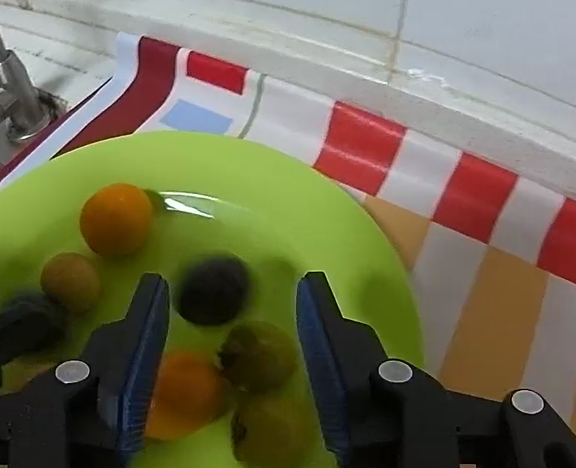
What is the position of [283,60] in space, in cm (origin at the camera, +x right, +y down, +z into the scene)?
(-0.1, -9.4, 23.7)

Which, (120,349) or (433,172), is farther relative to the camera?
(433,172)

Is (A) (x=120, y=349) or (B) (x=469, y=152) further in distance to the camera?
(B) (x=469, y=152)

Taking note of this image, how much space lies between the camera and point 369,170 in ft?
0.784

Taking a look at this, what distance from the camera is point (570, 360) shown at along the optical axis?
183mm

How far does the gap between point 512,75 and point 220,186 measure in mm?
156

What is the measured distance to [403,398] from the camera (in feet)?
0.251

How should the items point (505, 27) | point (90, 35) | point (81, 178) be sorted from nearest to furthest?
point (505, 27)
point (81, 178)
point (90, 35)

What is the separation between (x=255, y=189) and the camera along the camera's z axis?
0.213 metres

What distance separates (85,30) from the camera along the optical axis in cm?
29.0

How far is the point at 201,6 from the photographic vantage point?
0.248 meters

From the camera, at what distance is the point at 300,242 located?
201 millimetres

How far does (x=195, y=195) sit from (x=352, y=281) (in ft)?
0.280

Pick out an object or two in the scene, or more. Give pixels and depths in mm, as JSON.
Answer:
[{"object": "green fruits", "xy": [260, 354], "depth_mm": 156}, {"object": "lime green plate", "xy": [300, 203], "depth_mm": 207}, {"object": "orange fruit", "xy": [184, 391], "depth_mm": 144}, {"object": "blurred dark fruit", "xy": [212, 289], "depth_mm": 183}]

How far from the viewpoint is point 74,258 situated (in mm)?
175

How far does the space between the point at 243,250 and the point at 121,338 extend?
0.118 meters

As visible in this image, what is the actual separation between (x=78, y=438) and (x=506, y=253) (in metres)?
0.210

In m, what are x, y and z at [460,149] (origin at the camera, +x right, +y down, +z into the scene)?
(0.091, -0.041, 0.224)
